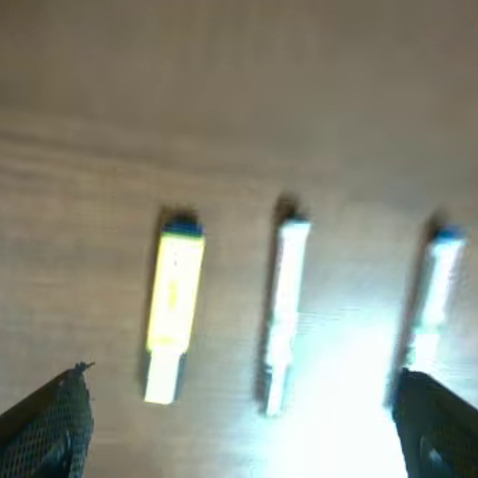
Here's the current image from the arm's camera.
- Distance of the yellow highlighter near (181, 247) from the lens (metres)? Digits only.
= 0.271
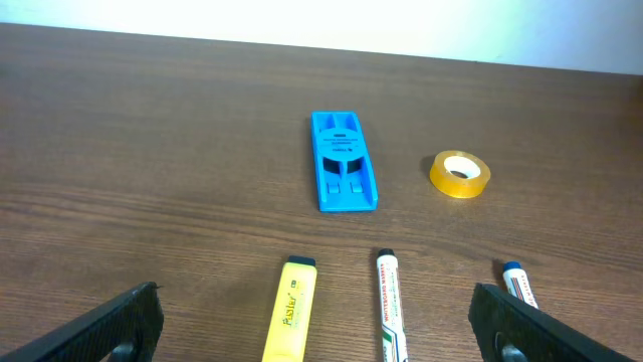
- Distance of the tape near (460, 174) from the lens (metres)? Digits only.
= 0.338
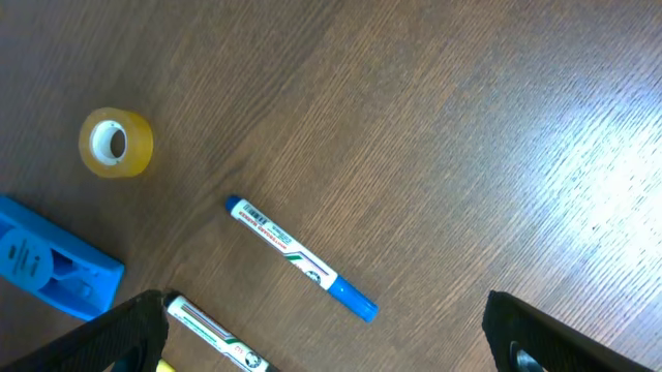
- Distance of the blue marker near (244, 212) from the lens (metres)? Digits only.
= 0.253
